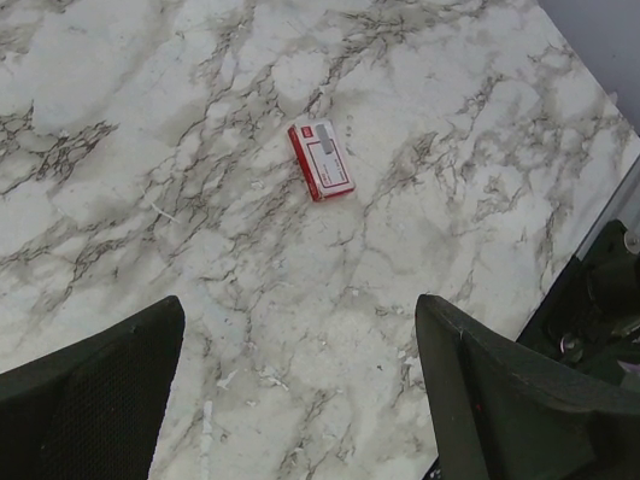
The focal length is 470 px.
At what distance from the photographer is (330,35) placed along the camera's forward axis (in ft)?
1.537

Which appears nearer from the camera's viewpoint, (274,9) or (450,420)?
(450,420)

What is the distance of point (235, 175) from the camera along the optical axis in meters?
0.391

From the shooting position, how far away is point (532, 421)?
7.0 cm

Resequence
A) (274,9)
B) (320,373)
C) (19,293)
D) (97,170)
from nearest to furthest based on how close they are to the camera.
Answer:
(19,293) → (97,170) → (320,373) → (274,9)

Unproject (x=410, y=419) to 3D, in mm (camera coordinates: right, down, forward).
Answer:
(77, 152, 398)

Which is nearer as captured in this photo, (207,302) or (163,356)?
(163,356)

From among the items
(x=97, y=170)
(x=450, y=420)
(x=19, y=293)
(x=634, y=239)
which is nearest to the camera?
(x=450, y=420)

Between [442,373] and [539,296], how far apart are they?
0.425 meters

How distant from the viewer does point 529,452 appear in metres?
0.071

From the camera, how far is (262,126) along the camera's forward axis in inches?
16.23

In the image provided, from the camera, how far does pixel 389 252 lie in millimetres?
432

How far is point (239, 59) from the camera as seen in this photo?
0.419 metres

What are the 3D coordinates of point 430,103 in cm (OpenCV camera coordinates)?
(11.7, -14.4, 50.0)

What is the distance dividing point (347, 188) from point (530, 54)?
0.355 meters

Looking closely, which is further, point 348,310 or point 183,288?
point 348,310

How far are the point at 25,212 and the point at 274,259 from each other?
179 millimetres

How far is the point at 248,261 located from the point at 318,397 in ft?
0.397

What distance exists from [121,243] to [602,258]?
20.03 inches

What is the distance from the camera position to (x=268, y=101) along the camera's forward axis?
42.1cm

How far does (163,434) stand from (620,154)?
0.632 metres

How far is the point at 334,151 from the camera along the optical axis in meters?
0.417

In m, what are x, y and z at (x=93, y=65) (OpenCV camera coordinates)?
(-0.176, -0.135, 0.366)
